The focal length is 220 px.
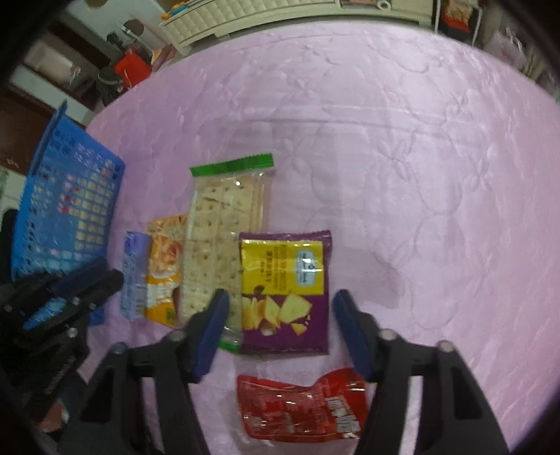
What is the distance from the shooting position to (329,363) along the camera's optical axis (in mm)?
116

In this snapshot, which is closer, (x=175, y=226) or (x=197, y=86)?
(x=175, y=226)

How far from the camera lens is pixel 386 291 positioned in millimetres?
115

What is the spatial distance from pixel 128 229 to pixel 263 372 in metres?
0.192

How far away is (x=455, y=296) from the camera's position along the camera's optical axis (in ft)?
0.327

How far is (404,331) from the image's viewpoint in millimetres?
107

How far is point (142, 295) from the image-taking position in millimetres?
157

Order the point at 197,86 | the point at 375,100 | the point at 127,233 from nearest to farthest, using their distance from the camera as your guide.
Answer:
the point at 375,100
the point at 127,233
the point at 197,86

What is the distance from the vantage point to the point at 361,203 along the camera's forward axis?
0.128m

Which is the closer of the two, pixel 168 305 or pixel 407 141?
pixel 407 141

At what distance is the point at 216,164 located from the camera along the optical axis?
15.4 centimetres

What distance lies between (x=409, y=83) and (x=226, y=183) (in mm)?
186

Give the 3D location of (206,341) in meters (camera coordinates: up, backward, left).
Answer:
(-0.042, -0.076, 0.031)

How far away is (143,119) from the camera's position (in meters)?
0.225

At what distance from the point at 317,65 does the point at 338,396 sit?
0.277m

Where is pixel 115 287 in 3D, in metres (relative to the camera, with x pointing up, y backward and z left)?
(-0.038, -0.125, 0.128)

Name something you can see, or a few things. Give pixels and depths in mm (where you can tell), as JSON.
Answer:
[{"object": "pink quilted cloth", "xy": [420, 174], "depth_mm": 119}, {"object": "basket", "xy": [70, 195]}, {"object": "red pouch", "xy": [300, 410], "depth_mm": 110}]

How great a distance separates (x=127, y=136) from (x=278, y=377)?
0.353 meters
